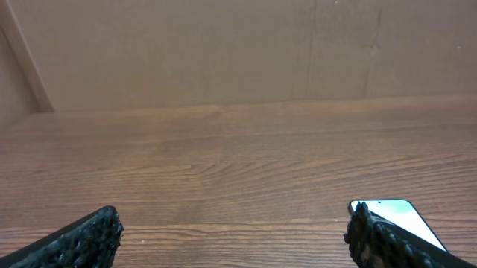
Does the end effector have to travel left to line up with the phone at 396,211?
No
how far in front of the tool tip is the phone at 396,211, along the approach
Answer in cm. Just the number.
14.9
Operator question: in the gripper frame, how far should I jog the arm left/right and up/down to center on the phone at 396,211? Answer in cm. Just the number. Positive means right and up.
19.1, -13.7
